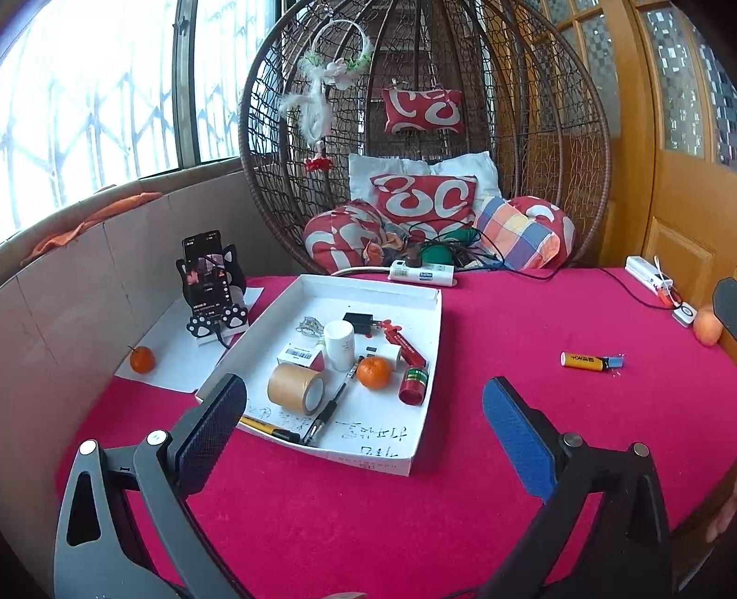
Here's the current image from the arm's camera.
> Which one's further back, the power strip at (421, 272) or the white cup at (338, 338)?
the power strip
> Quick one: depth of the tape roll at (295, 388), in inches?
10.9 inches
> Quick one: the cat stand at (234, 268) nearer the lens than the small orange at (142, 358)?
no
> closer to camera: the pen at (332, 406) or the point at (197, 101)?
the pen at (332, 406)
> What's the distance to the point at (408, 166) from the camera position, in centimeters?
101.5 centimeters
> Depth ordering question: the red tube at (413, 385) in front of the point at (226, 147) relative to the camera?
yes
